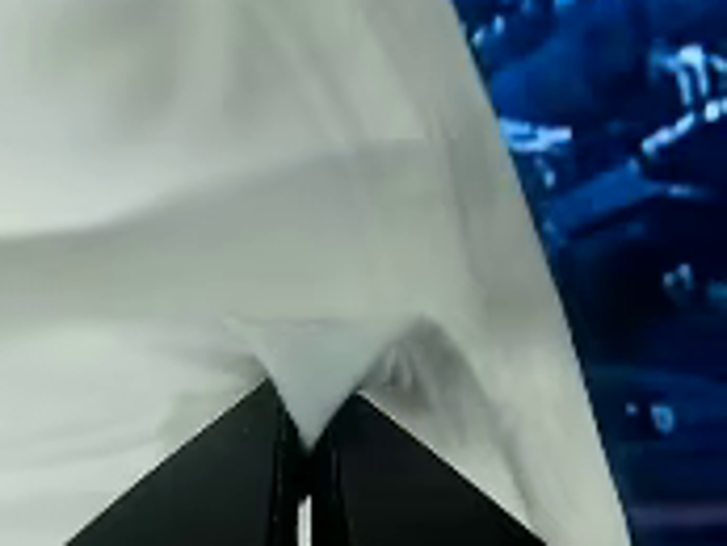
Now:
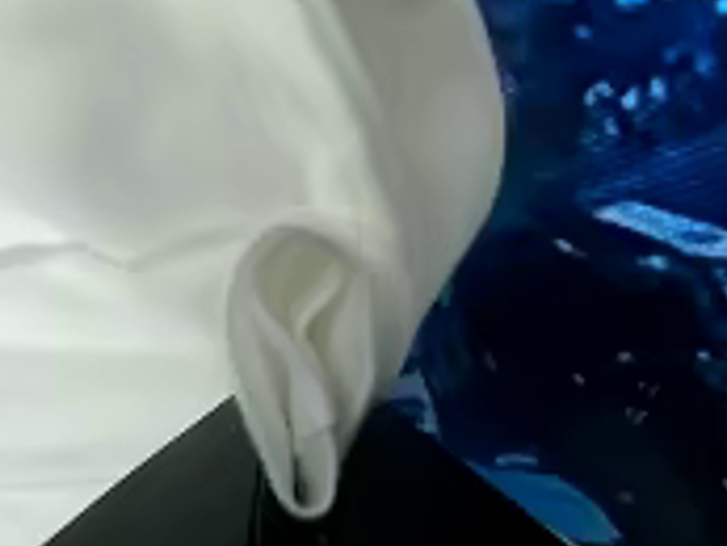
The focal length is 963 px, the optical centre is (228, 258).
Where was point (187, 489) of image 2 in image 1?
on the gripper
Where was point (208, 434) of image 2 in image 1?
on the gripper
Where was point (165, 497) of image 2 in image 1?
on the gripper
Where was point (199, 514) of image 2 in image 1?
on the gripper
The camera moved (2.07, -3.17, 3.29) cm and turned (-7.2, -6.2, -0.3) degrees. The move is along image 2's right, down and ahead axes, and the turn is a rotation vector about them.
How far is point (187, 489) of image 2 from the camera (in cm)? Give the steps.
In image 1: it moves with the camera, so can't triangulate
Depth by eye ≈ 11.5 cm
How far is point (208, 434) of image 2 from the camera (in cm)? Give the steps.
In image 1: it moves with the camera, so can't triangulate
Depth by eye ≈ 13.3 cm
